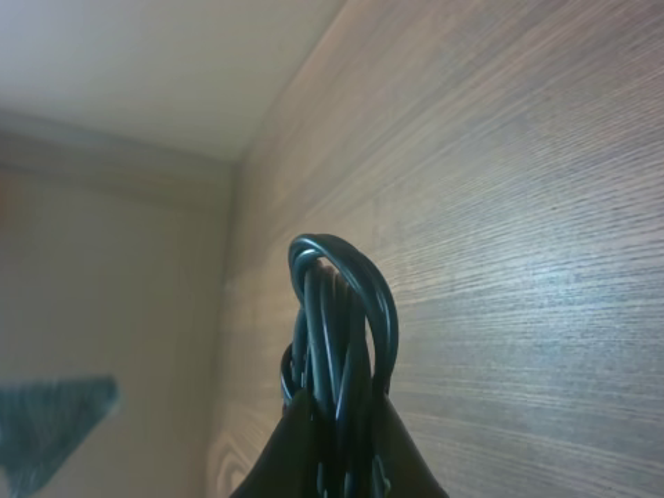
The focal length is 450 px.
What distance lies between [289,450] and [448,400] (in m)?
0.245

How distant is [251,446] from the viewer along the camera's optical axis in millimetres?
638

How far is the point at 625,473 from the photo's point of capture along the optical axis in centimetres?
18.3

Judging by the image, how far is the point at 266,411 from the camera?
23.55 inches

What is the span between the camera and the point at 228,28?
0.618 m

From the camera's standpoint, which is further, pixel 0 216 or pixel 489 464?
pixel 0 216

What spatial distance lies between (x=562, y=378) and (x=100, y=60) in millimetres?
752

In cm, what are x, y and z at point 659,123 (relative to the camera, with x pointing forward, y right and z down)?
(19.1, 14.4, -5.5)

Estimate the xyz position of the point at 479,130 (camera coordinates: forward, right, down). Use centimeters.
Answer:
(29.7, 9.9, -7.9)

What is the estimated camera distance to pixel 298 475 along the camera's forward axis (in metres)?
0.060

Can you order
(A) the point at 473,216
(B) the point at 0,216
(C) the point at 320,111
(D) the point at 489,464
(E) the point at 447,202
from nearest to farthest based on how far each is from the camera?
1. (D) the point at 489,464
2. (A) the point at 473,216
3. (E) the point at 447,202
4. (C) the point at 320,111
5. (B) the point at 0,216

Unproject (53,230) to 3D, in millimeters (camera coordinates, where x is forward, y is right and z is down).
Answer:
(849, -520, -35)

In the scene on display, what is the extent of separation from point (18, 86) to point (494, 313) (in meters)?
0.857

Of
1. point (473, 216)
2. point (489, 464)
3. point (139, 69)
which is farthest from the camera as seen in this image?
point (139, 69)

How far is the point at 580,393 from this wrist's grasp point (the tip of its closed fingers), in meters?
0.164

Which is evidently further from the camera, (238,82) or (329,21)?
(238,82)

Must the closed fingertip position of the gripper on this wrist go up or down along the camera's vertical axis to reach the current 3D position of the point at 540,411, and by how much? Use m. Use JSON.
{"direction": "down", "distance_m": 0.048}

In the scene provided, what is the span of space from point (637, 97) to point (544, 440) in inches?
6.74

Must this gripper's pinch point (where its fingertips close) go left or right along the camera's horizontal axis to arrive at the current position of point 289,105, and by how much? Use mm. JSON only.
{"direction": "left", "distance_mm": 67}

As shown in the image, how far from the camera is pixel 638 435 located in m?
0.181

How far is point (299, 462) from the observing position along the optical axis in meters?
0.063

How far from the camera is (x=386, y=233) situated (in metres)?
0.386

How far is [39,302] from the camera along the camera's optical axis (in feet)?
2.678

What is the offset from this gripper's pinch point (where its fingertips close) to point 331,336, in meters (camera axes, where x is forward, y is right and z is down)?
(0.001, -0.003, -0.016)

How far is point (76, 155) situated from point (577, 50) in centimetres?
91.3

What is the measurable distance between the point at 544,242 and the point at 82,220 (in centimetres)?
86.9
